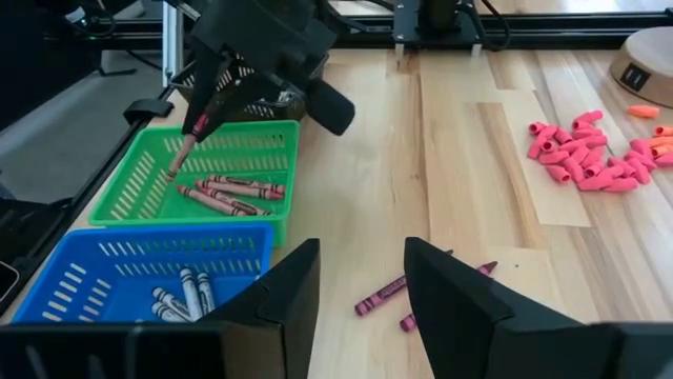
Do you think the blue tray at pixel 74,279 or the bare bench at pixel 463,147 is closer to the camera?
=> I'd say the blue tray.
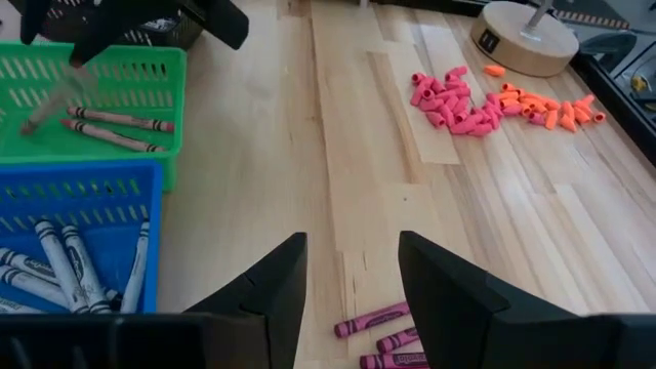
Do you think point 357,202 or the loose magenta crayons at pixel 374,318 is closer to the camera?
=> I'd say the loose magenta crayons at pixel 374,318.
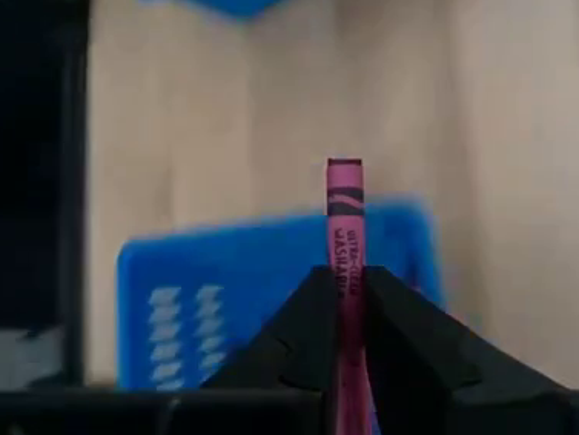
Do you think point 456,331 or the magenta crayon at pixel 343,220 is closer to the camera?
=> I'd say point 456,331.
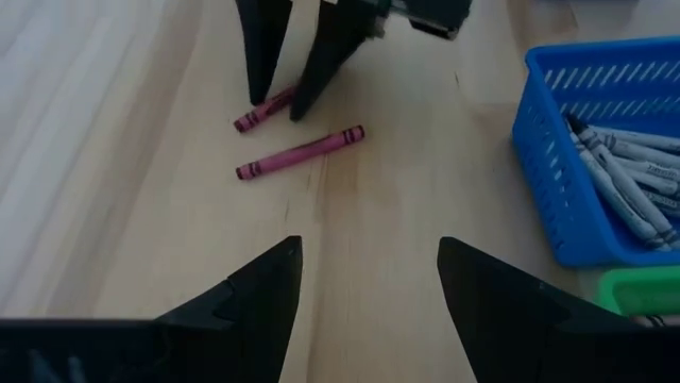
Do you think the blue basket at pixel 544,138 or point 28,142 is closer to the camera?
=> I'd say the blue basket at pixel 544,138.
